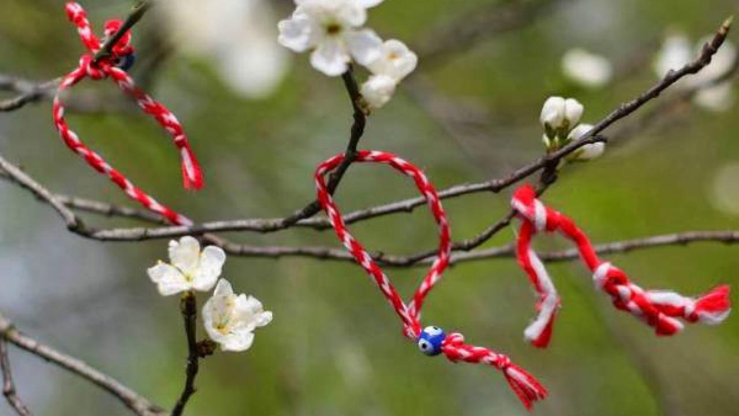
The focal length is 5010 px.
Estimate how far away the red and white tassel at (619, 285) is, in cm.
140.6
